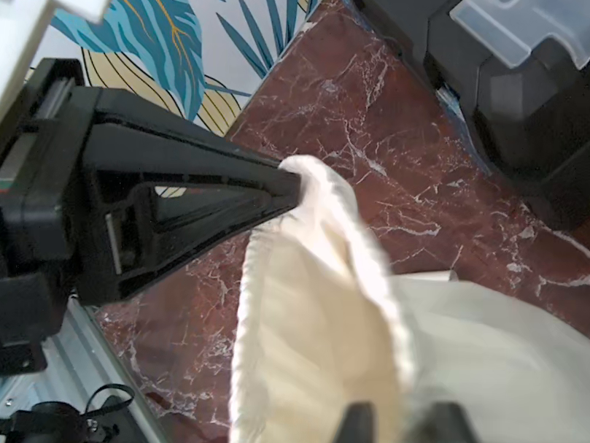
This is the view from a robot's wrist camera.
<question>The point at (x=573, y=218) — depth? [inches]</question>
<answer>Approximately 14.7 inches.</answer>
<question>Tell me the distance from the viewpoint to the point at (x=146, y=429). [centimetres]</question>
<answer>I'd estimate 60.6 centimetres.</answer>
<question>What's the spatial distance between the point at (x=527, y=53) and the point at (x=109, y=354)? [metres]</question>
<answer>Roughly 0.624 metres in a straight line.</answer>
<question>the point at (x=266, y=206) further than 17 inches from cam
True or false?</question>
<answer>False</answer>
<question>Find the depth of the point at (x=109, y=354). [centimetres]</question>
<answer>Roughly 71.6 centimetres.</answer>
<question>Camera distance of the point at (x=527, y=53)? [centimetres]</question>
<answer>Maybe 27.2 centimetres.</answer>
